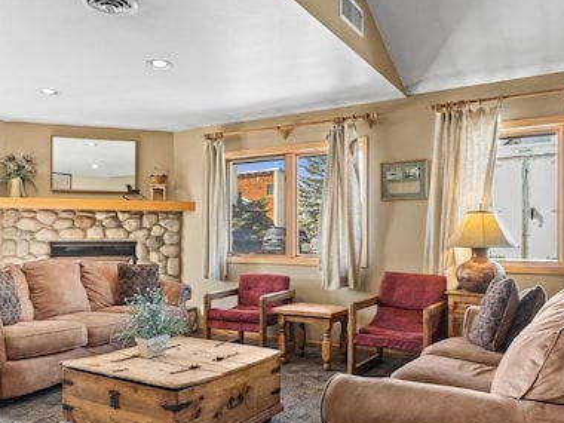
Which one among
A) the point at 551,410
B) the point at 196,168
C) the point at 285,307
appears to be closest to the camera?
the point at 551,410

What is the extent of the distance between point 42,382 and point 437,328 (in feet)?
9.65

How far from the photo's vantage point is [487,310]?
114 inches

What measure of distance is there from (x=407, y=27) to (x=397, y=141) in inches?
43.0

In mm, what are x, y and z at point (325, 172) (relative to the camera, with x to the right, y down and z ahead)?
(437, -378, 4948)

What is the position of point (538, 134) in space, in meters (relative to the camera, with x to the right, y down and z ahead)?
(2.13, -0.64, 4.12)

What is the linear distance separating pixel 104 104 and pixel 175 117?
31.5 inches

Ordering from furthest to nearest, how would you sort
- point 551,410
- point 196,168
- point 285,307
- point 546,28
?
point 196,168 > point 285,307 > point 546,28 > point 551,410

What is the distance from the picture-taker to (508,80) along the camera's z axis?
4.18 m

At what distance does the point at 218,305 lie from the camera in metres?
5.69

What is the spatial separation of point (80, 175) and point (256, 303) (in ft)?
8.43

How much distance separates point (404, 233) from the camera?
464cm

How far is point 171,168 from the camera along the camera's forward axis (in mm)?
6219

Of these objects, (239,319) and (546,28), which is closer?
(546,28)

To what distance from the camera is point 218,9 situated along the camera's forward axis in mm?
2902

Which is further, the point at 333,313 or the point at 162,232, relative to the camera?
the point at 162,232

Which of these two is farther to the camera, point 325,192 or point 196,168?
point 196,168

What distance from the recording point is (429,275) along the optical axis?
4.26 meters

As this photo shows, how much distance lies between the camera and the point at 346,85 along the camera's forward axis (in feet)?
14.3

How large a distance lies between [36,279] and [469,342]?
349 cm

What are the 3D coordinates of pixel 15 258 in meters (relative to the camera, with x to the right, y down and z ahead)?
(-2.90, 0.52, 5.53)

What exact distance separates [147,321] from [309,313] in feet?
5.72

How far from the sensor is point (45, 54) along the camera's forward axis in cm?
364
